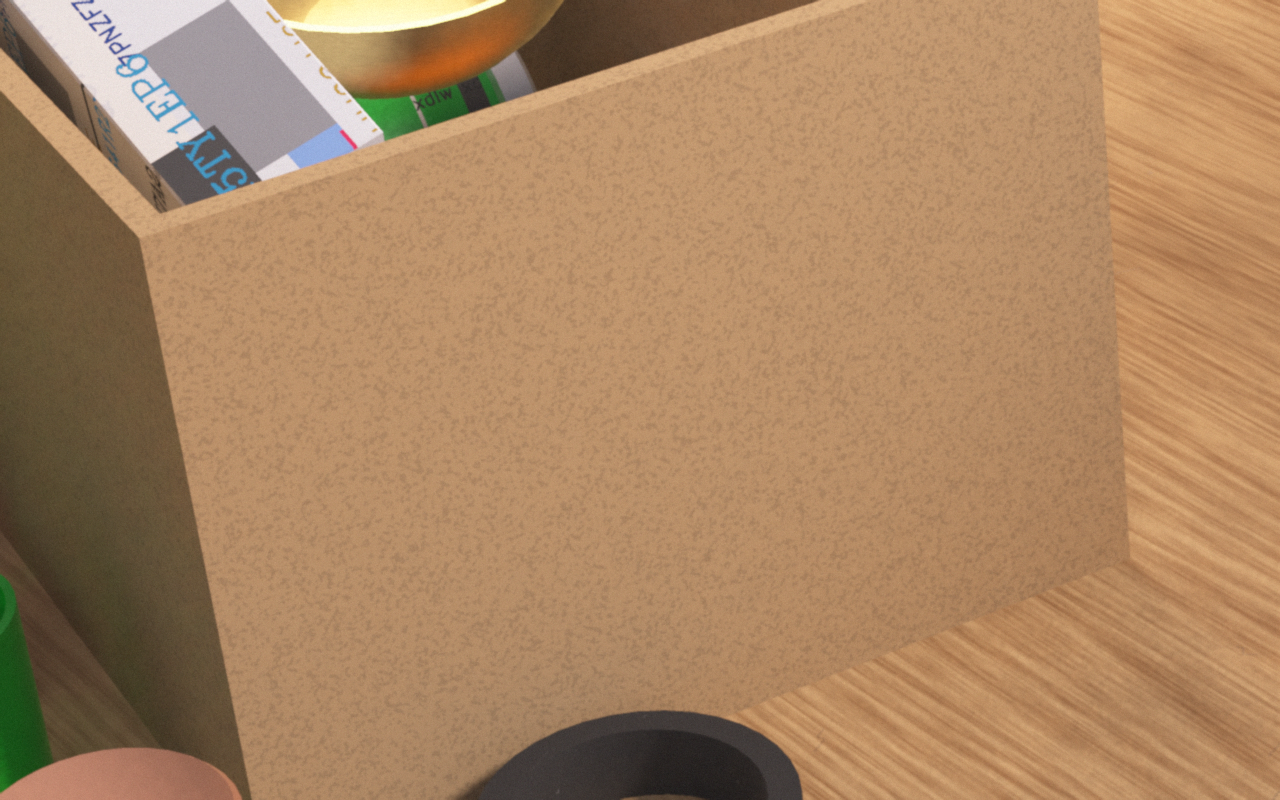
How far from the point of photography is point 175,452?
1073mm

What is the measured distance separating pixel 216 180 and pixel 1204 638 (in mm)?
335

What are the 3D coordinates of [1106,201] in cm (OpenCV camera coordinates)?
(14.2, -6.0, 118.0)

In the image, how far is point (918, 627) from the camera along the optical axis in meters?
1.216

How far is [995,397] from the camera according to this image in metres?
1.191

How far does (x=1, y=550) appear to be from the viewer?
4.355 ft

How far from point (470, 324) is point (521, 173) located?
0.151 ft

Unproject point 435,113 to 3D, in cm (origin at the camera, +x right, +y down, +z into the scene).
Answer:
(-7.2, -10.1, 137.3)

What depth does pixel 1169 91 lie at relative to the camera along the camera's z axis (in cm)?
152.7

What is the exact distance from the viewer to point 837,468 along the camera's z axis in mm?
1174

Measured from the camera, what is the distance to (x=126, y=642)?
47.69 inches

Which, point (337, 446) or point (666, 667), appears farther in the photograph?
point (666, 667)

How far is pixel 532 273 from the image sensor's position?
109.4cm

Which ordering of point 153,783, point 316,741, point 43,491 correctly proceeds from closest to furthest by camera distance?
point 153,783 → point 316,741 → point 43,491

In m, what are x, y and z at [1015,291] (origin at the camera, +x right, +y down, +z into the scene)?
(0.114, -0.033, 1.178)

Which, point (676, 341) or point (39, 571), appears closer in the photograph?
point (676, 341)

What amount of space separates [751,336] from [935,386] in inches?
2.80

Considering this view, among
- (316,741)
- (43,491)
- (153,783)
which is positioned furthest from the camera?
(43,491)

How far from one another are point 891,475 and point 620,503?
9.3 cm

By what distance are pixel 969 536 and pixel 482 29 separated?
0.223 m

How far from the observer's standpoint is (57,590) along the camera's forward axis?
50.50 inches

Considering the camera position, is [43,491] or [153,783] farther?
[43,491]

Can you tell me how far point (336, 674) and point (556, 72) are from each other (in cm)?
46.9
